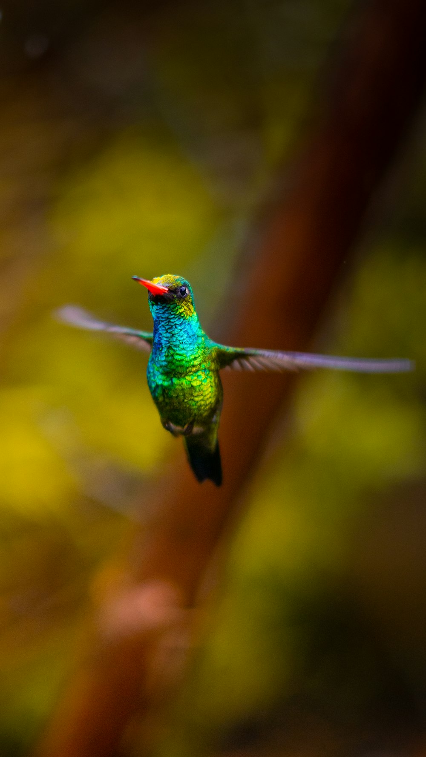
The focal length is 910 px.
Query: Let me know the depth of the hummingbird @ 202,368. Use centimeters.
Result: 26.9 centimeters.
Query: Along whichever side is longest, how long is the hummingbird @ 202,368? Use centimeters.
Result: 10.5 centimeters.
